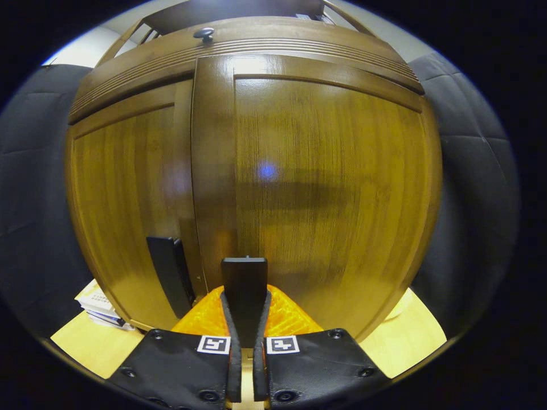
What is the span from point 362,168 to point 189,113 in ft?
0.56

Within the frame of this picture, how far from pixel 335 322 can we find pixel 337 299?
71mm

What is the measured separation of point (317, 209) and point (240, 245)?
0.08 metres

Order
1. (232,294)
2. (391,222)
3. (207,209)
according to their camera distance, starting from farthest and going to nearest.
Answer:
(391,222) → (207,209) → (232,294)

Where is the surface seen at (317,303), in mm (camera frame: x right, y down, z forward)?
(61, 139, 196)

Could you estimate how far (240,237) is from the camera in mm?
163

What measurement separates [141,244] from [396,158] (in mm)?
309

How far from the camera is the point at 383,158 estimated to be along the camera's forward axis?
0.497 feet

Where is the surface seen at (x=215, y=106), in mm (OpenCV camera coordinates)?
(-42, -88, 118)

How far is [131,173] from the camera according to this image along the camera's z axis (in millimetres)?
155

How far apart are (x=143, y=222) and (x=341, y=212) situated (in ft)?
0.69

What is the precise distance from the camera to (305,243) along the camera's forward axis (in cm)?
17.0

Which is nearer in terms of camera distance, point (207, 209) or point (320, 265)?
point (207, 209)

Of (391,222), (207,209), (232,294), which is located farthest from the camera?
(391,222)

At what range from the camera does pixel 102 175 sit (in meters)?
0.15

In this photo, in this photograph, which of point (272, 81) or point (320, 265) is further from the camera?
point (320, 265)

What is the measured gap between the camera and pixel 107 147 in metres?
0.14

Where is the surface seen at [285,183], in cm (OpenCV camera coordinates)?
(1.0, -2.0, 15.3)

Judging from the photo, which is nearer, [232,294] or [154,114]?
[232,294]

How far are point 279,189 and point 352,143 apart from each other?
0.08 metres

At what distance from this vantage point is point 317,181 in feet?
0.51

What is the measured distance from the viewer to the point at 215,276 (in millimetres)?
151

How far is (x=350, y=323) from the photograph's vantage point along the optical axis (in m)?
0.22
